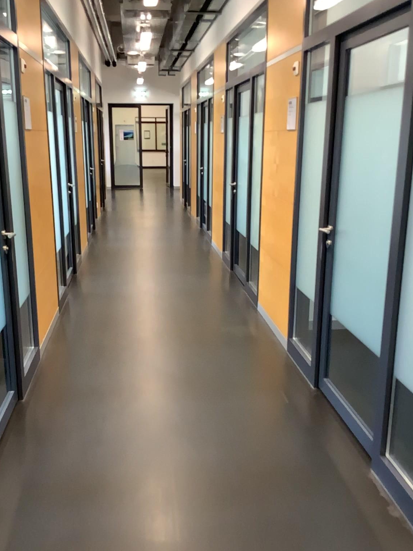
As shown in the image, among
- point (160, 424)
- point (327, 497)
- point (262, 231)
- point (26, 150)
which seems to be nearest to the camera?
point (327, 497)

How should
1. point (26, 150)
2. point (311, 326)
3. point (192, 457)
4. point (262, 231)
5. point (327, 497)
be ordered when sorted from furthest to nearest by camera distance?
1. point (262, 231)
2. point (26, 150)
3. point (311, 326)
4. point (192, 457)
5. point (327, 497)

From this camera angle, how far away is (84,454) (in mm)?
2841

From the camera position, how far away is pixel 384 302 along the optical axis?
251 cm

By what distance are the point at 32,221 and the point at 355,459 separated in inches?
102

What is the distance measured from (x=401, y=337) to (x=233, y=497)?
1.01 m

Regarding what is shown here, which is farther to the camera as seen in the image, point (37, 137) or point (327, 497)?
point (37, 137)

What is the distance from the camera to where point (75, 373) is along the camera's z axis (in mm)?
3801

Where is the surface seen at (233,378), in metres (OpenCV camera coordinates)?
(0.17, 0.68, 3.78)

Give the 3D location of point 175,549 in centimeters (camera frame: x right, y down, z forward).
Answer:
(-12, 105, 220)

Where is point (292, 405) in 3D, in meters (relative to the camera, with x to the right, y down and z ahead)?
(0.51, 0.77, 3.41)

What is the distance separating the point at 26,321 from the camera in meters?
3.90

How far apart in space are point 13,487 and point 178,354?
180 cm

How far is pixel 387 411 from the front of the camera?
104 inches

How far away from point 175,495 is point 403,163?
1.71m

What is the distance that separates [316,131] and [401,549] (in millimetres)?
2203

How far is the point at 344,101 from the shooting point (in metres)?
3.26

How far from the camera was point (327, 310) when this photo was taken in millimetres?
3512

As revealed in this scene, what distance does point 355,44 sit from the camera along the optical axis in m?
2.92

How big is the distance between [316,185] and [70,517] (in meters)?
2.19

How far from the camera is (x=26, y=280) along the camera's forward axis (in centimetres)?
396

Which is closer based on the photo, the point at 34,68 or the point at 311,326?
the point at 311,326
